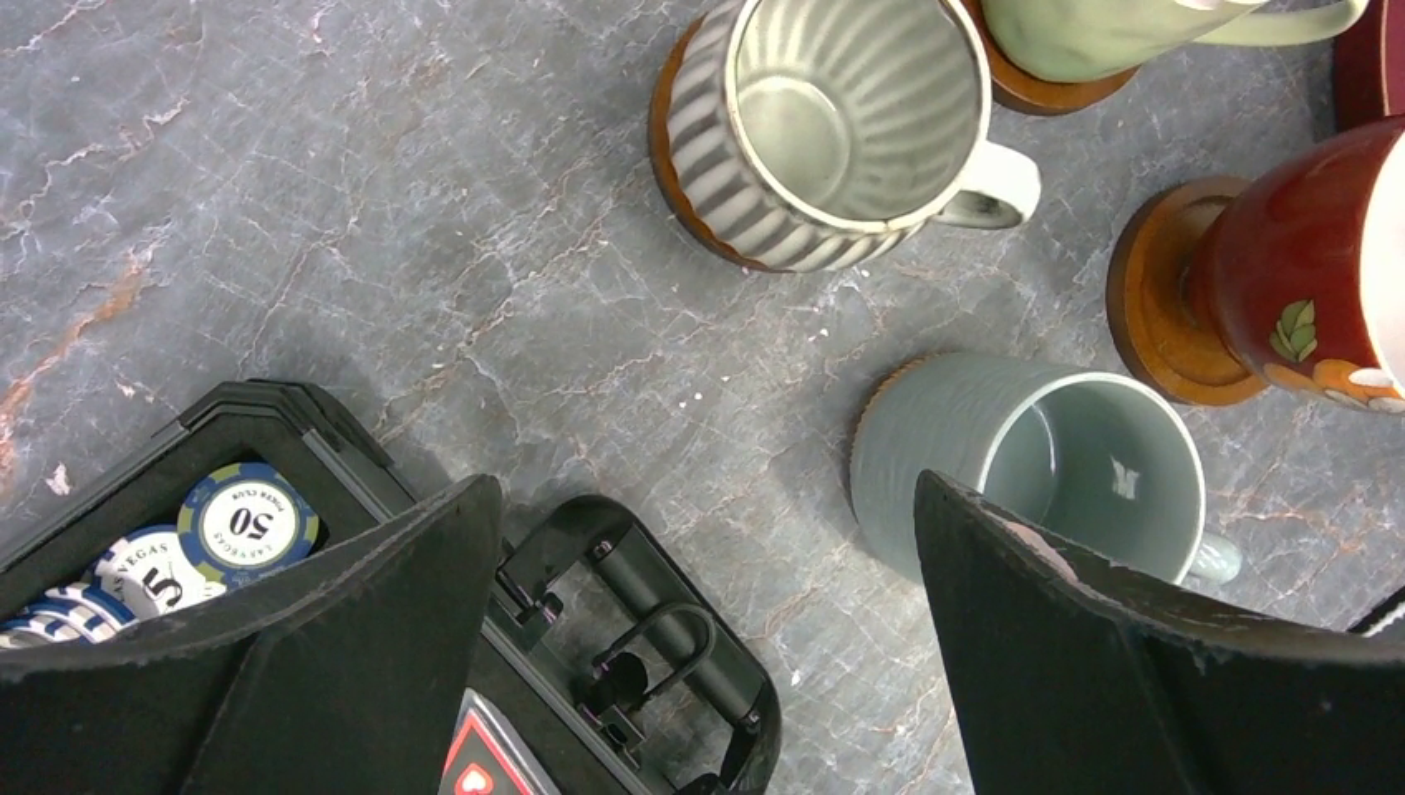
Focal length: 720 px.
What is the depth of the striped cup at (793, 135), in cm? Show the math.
True span ≈ 12.1 cm
Edges: (650, 135), (984, 135)
Span in the image = 984 − 650 = 334 px
Distance from the camera = focal length × true span / span in the image = 720 × 12.1 / 334 = 26.1 cm
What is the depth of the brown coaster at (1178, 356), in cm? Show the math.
True span ≈ 10.0 cm
Edges: (1172, 189), (1192, 402)
Span in the image = √((1192 − 1172)² + (402 − 189)²) = 214 px
Distance from the camera = focal length × true span / span in the image = 720 × 10.0 / 214 = 33.6 cm
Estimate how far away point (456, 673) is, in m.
0.122
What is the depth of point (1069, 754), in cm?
8.6
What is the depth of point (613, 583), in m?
0.273
